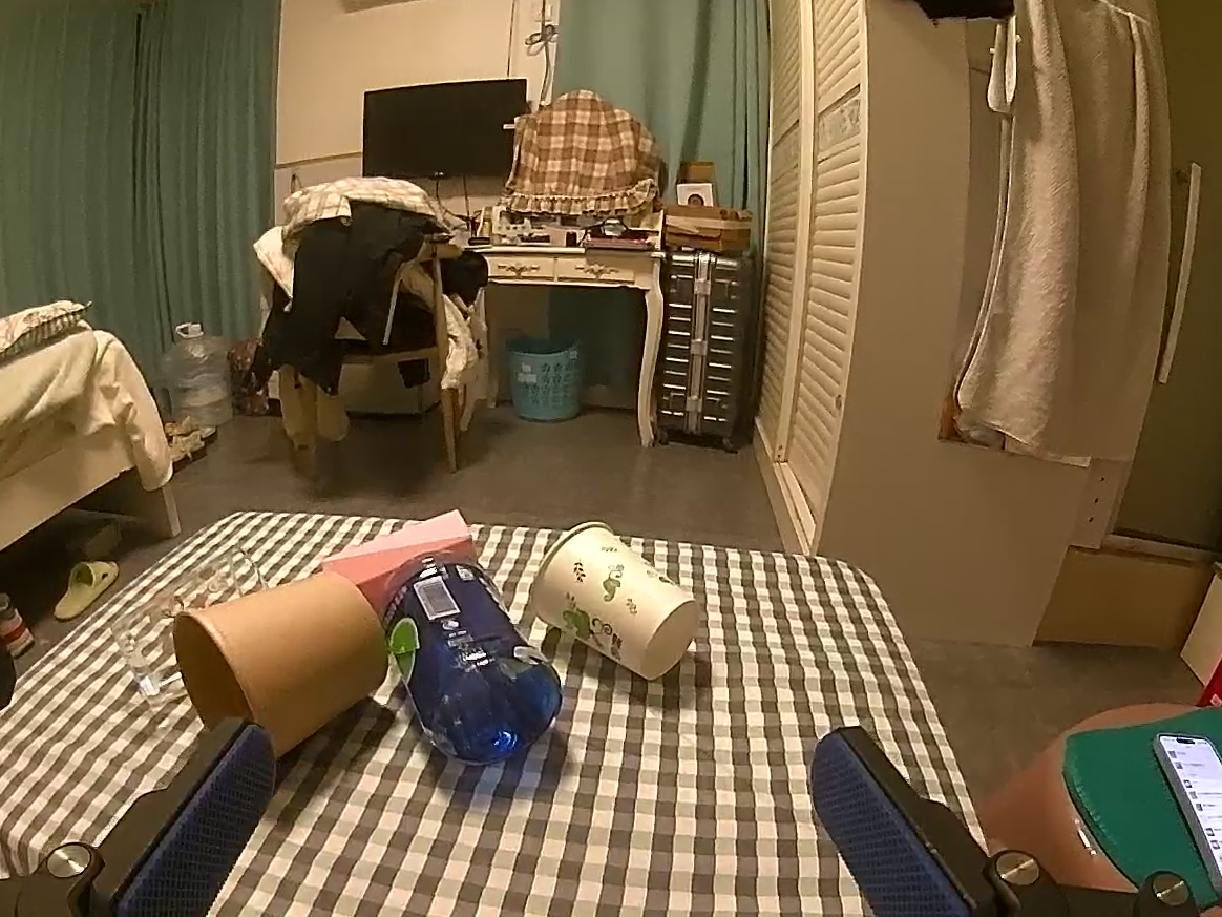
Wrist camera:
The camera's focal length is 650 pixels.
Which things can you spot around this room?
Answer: There are paper cups, a bottle, a pink object, a clothes-draped chair, a desk, a black screen, a suitcase, a basket, curtains and part of a bed.
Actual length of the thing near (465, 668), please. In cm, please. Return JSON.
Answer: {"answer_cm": 12.3}
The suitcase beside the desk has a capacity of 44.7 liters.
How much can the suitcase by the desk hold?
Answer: The suitcase has a capacity of 44.7 liters.
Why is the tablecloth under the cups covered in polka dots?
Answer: It's checkered, not polka-dotted.
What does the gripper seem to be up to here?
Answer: Possibly picking up or tidying tabletop items.
